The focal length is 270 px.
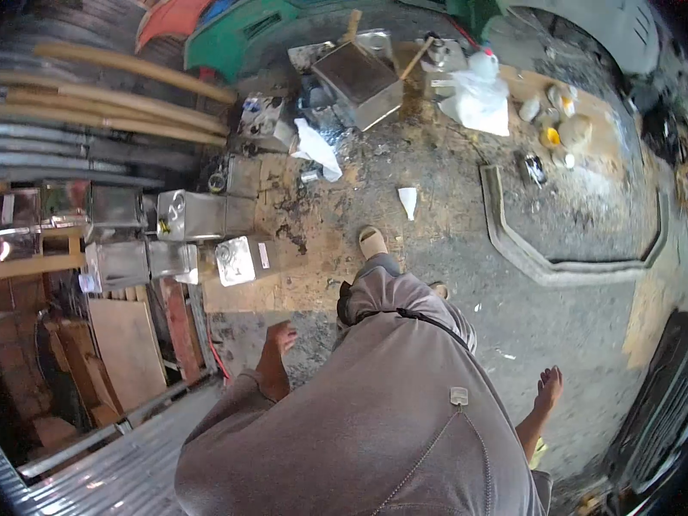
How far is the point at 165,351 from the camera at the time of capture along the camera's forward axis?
5.009 feet

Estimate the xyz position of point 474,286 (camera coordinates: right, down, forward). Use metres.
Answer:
(0.702, 0.153, 1.297)

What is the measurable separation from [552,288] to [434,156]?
3.328ft

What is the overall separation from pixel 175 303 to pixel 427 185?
172.7 cm

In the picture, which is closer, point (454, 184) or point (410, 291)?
point (410, 291)

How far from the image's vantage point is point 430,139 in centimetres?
127.4

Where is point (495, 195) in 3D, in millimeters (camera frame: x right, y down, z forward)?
(791, -324, 1188)

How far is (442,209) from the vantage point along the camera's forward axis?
51.14 inches

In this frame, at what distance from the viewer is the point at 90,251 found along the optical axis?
2.726 feet

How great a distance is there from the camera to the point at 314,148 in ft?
4.482

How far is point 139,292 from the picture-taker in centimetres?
135.8

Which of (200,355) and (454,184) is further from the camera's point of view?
(200,355)

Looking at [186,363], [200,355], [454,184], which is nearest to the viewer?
[454,184]

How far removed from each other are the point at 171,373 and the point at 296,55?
2069mm

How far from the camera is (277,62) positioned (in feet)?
4.557

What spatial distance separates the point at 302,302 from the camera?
1.559m

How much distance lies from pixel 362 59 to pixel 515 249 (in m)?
1.200

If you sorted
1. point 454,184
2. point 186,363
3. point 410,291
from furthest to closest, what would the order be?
point 186,363 > point 454,184 > point 410,291

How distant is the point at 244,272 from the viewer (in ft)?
4.203

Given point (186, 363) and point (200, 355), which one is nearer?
point (186, 363)

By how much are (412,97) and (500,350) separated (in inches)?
59.83

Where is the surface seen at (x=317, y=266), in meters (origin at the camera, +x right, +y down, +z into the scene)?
(-0.152, 0.051, 1.505)

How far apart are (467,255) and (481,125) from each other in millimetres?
708
